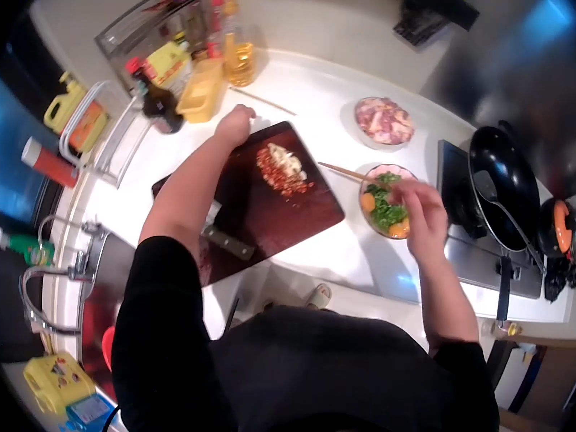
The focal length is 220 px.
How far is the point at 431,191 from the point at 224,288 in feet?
1.391

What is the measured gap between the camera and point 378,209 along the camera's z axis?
44.9 centimetres

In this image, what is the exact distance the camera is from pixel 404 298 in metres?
0.440

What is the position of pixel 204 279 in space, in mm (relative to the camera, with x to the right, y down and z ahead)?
(-180, 137, 438)

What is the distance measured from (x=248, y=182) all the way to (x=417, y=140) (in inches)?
19.10

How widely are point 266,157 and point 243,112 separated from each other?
0.117 metres

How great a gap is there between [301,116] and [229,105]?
211 millimetres

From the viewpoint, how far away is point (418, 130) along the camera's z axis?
21.52 inches

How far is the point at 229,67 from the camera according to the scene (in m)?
0.514

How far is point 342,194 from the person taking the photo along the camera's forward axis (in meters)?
0.479

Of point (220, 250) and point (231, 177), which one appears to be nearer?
point (220, 250)

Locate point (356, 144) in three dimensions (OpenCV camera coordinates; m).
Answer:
(0.176, -0.185, 0.538)

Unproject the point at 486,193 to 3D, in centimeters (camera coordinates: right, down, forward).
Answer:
(52.5, -5.4, 41.0)

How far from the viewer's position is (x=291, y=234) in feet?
1.519

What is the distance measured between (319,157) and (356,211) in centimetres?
15.5

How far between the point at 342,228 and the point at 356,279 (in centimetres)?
11.8

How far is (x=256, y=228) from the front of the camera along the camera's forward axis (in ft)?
1.488

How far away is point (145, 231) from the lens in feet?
0.779

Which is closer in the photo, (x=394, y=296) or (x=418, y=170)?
(x=394, y=296)

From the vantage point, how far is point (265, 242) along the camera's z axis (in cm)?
45.4
